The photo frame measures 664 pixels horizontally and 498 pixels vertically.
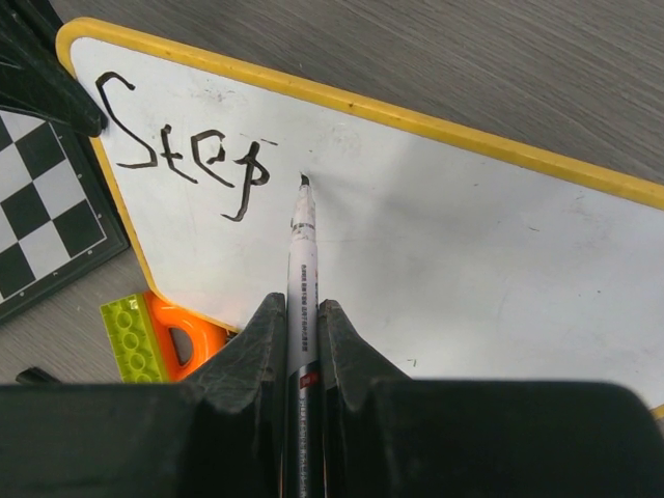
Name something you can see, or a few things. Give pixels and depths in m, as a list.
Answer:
- marker [302,259]: 0.147 m
- counter [501,62]: 0.318 m
- whiteboard [522,270]: 0.176 m
- brick [137,342]: 0.319 m

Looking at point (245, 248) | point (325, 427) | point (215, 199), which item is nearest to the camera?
point (325, 427)

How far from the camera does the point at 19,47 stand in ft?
0.559

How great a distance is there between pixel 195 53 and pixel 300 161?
0.053 meters

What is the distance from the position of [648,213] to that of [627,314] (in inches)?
2.04

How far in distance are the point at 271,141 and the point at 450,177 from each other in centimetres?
6.8

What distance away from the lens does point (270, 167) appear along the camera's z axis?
183 mm

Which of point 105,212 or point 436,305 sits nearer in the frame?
point 436,305

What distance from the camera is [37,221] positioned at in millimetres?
344

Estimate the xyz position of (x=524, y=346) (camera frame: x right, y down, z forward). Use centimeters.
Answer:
(9.0, 4.5, 21.2)

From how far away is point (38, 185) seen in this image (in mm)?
344

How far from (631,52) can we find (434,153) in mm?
250

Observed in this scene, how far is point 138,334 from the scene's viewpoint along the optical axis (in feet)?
1.051

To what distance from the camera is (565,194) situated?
0.477 ft

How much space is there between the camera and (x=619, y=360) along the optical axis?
0.195m

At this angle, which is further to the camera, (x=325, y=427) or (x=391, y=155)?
(x=391, y=155)

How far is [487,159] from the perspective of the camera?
0.480 feet

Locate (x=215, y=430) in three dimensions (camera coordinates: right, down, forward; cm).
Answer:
(-1.2, 1.8, 4.4)
